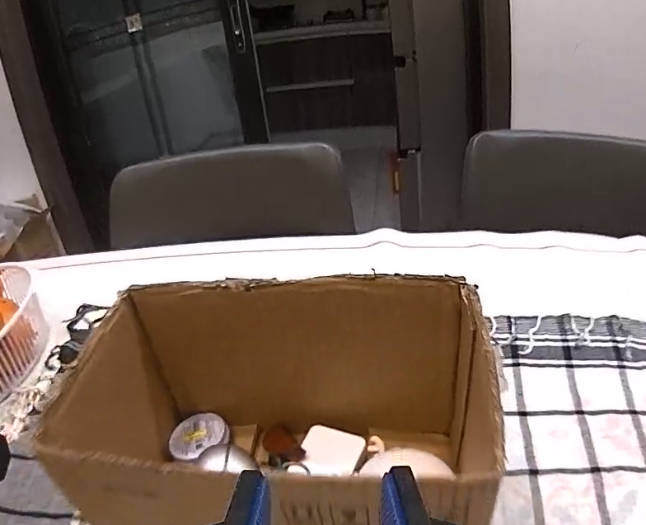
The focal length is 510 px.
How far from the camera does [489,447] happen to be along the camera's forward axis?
210 millimetres

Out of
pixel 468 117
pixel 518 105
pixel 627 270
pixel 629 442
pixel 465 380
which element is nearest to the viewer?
pixel 465 380

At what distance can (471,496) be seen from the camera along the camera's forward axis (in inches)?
7.13

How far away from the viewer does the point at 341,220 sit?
2.259ft

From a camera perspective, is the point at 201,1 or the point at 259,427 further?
the point at 201,1

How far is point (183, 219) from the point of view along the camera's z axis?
729 millimetres

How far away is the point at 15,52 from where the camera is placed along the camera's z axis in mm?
1398

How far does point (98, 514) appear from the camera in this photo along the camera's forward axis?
24.0 centimetres

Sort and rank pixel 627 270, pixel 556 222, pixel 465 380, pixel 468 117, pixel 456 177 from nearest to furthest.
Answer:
1. pixel 465 380
2. pixel 627 270
3. pixel 556 222
4. pixel 468 117
5. pixel 456 177

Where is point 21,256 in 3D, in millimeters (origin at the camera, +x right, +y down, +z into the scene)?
(-1055, -61, 1566)

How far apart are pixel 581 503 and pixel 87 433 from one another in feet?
1.11

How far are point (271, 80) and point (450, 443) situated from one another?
3.27 m

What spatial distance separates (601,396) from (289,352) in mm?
277

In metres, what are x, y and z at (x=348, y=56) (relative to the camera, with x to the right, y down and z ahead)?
(0.161, -1.362, 3.148)

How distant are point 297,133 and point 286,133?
0.287 feet

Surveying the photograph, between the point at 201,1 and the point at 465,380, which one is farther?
the point at 201,1

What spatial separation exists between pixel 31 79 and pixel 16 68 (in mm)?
72

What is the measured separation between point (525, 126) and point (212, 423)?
1283 millimetres

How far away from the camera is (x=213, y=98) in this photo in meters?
1.55

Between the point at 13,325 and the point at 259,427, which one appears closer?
the point at 259,427

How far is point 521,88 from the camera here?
50.86 inches

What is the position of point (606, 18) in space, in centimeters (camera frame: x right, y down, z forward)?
(76.3, -71.3, 113.5)

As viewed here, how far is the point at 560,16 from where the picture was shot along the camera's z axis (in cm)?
116.4
